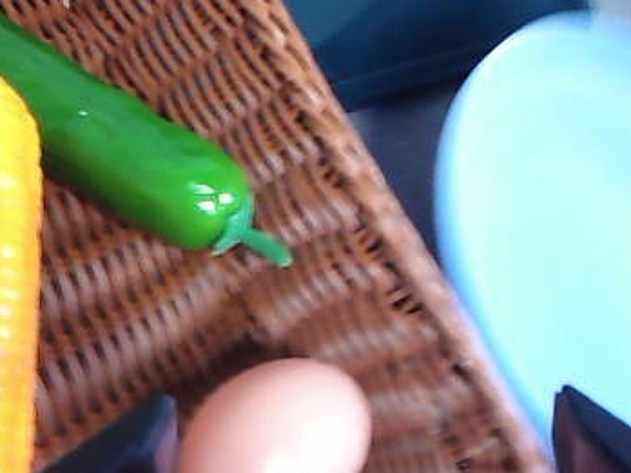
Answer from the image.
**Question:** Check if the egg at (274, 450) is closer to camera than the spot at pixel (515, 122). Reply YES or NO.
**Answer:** YES

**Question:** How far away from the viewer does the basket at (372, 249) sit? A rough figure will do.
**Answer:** around 25 centimetres

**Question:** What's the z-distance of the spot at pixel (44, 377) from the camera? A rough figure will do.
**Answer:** around 24 centimetres

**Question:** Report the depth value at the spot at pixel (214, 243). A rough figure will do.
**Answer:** around 24 centimetres

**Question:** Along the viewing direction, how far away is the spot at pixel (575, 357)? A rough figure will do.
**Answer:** around 34 centimetres

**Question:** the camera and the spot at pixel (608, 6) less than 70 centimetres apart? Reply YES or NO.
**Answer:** YES

